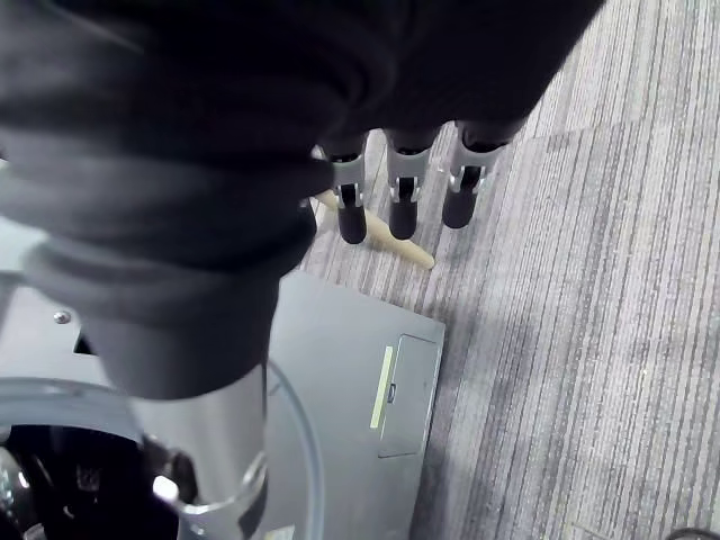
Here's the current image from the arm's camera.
The surface at (591, 236) and the surface at (612, 134) sit about 0.133 metres from each other.
The estimated depth of the surface at (591, 236) from the camera is 0.412 metres.
The camera depth at the surface at (366, 325) is 0.363 metres.
With the surface at (633, 518) set to zero depth, the surface at (622, 191) sits at 0.076 metres.
In camera coordinates, the surface at (612, 134) has a depth of 0.429 metres.
The estimated distance from the surface at (366, 325) to the surface at (622, 191) is 0.331 metres.
